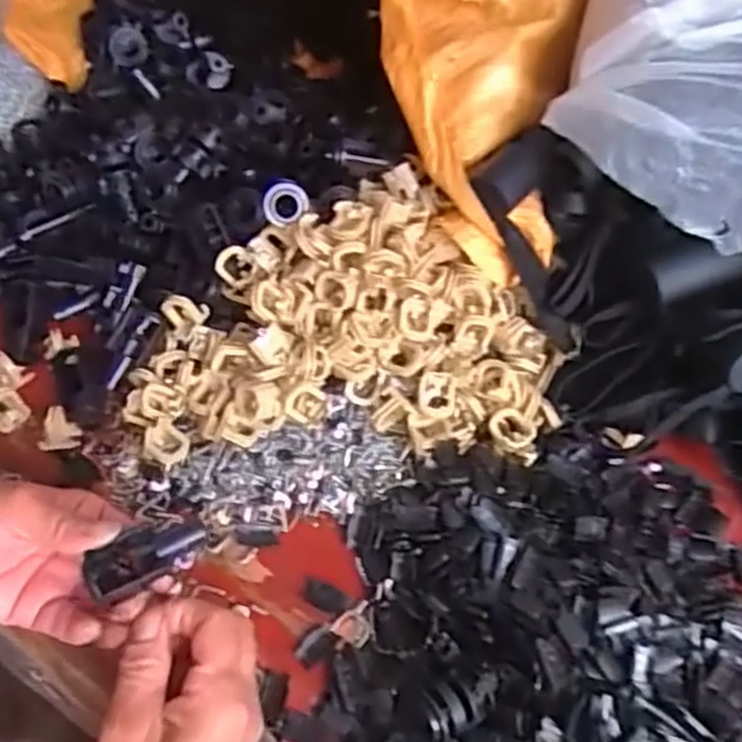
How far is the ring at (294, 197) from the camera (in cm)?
46.4
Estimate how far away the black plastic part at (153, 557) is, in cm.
33.6
